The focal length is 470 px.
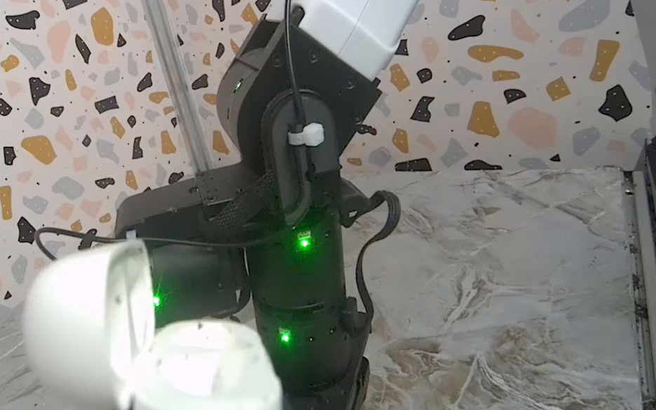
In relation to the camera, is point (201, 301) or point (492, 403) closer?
point (201, 301)

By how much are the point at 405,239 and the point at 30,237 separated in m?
0.565

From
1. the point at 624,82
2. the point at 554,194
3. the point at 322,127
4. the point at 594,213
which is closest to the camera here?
the point at 322,127

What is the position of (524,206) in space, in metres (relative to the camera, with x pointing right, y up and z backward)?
(0.219, 0.002, -0.640)

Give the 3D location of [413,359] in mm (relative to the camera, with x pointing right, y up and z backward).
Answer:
(66, -123, -455)

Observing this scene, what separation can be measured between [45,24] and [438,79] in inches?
25.22

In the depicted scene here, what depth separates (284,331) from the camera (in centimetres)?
27.8

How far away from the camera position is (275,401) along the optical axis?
66 millimetres

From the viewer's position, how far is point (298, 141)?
0.218 metres

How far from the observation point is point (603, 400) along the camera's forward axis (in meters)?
0.404

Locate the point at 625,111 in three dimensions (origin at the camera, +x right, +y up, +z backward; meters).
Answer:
(0.368, 0.119, -0.723)

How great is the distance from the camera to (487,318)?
0.487m

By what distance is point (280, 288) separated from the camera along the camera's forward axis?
26.6cm

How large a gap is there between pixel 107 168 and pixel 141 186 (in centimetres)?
9.2

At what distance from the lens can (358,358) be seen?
0.318 metres

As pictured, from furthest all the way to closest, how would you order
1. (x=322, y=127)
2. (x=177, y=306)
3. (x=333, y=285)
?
(x=333, y=285) > (x=177, y=306) > (x=322, y=127)

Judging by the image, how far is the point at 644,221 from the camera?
1.889 feet

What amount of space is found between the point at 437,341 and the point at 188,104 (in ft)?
2.289

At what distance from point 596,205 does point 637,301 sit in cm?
16.0

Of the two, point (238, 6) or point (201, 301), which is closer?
point (201, 301)

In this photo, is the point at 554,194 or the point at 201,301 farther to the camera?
the point at 554,194

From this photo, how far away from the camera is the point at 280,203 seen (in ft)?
0.771

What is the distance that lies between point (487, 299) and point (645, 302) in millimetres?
114
